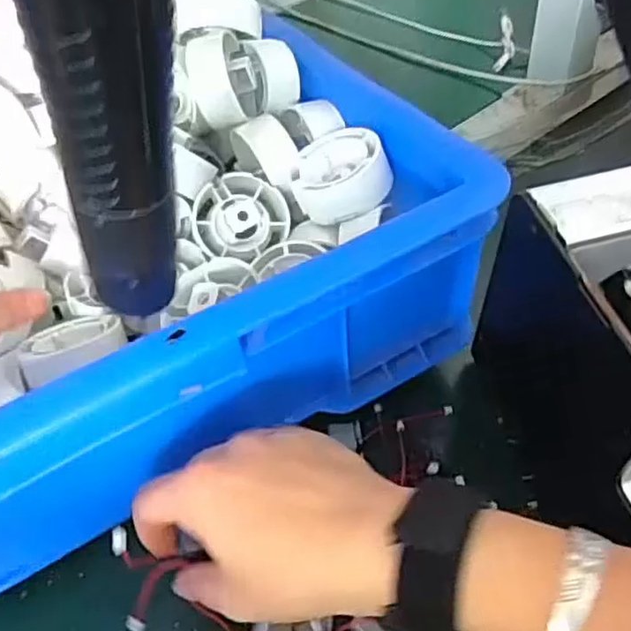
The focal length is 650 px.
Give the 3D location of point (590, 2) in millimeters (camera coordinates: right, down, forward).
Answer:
(218, -248, 515)

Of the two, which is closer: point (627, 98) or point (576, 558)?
point (576, 558)

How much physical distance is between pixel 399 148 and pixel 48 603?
30.4cm

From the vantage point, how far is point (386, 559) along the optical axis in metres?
0.213

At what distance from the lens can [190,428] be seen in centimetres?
32.6

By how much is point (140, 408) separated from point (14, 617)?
155 millimetres

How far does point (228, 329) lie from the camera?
0.266m

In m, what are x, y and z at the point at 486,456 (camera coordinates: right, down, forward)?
(0.108, 0.089, 0.410)

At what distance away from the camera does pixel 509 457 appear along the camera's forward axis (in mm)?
389

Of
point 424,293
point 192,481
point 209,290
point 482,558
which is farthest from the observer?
point 424,293

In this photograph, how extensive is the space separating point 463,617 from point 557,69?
1.586ft

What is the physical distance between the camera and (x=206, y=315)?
264 mm

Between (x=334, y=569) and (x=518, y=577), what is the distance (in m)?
0.060

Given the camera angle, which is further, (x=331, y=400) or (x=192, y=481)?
(x=331, y=400)

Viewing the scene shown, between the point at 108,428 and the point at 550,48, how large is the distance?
48.2 cm

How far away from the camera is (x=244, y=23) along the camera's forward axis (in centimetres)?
41.9

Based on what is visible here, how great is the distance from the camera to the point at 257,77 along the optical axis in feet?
1.306

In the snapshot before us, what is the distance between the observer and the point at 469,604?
0.677ft

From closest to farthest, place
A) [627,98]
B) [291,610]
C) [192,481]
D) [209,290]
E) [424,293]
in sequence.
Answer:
[291,610], [192,481], [209,290], [424,293], [627,98]

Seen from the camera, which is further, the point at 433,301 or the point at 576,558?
the point at 433,301

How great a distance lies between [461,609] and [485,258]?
19.3 cm

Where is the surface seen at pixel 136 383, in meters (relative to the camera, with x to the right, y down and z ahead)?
(-0.070, 0.027, 0.254)

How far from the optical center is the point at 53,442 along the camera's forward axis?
250mm
